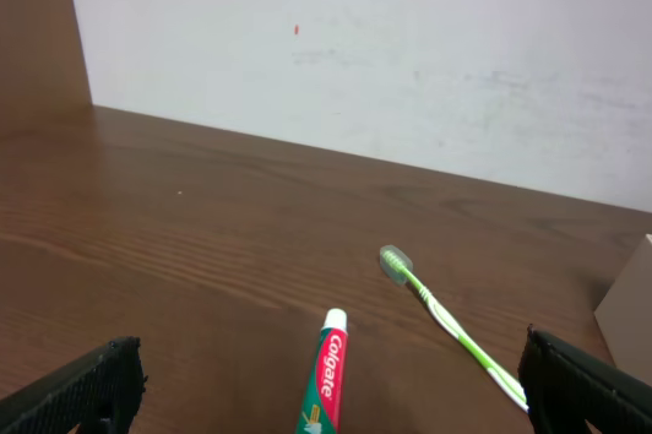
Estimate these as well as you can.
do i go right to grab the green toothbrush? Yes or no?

Yes.

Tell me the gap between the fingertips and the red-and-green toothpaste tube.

~18.8 centimetres.

